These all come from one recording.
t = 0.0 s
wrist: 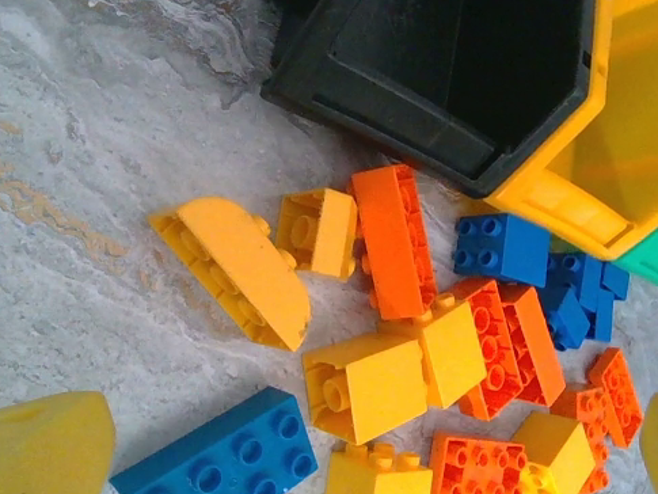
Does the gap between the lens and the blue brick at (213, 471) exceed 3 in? Yep
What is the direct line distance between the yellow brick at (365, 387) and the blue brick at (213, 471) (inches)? 2.4 in
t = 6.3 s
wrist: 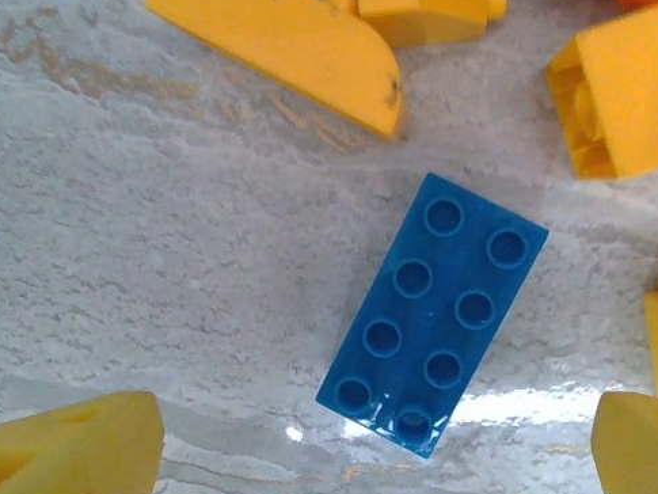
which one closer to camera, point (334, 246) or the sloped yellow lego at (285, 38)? The sloped yellow lego at (285, 38)
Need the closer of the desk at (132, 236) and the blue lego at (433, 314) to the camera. The blue lego
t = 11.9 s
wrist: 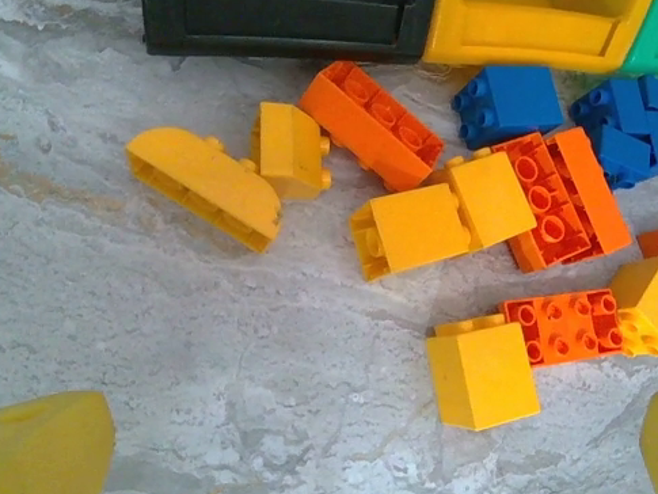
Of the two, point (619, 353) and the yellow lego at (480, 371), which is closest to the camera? The yellow lego at (480, 371)
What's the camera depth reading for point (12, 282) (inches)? 8.2 in
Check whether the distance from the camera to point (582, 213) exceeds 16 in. Nope
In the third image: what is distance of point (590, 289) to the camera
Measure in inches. 10.8 in
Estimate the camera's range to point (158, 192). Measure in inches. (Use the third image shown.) 9.0 in
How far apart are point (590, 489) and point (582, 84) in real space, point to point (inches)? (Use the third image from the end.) 9.8 in
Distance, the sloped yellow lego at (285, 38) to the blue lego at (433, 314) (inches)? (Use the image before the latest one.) 2.8 in
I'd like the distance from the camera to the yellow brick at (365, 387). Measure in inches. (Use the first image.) 8.1 in
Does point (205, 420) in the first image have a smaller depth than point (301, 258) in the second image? Nope
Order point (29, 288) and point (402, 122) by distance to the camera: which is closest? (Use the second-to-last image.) Point (402, 122)
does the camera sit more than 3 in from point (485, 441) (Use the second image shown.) Yep
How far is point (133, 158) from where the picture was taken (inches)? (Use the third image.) 8.4 in
